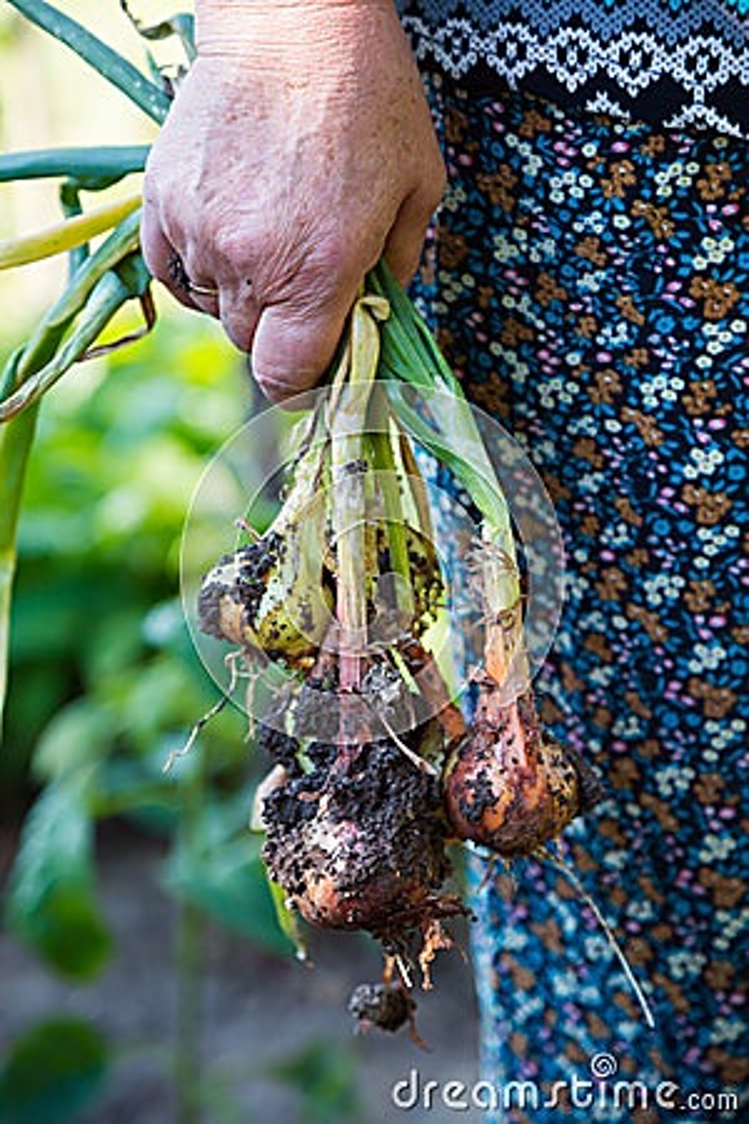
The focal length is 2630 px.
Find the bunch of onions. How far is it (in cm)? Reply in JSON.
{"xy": [380, 655], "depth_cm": 82.6}
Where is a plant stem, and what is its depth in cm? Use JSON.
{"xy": [355, 488], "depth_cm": 81.9}
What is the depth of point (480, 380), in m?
0.968
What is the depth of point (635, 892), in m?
1.055
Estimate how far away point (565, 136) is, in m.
0.881
